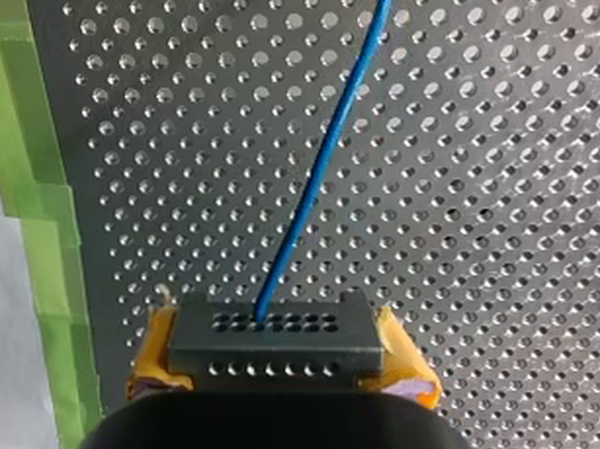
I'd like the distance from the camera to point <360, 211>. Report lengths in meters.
Approximately 0.393 meters
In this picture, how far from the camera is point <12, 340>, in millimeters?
Approximately 454 millimeters
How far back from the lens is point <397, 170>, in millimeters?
Approximately 375 millimeters
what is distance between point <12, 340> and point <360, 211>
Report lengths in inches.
Approximately 11.5 inches
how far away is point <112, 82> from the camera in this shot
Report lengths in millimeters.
Approximately 358 millimeters
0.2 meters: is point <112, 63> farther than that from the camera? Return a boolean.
True
